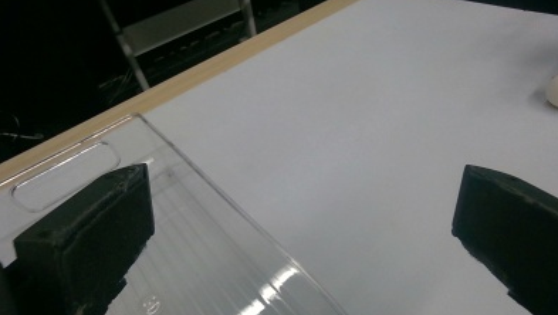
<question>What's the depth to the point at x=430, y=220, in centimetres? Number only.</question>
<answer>25.7</answer>
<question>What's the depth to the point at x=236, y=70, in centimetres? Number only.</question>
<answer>47.1</answer>
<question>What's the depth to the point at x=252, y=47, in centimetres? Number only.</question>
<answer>55.8</answer>
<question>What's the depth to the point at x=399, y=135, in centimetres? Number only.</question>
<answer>33.0</answer>
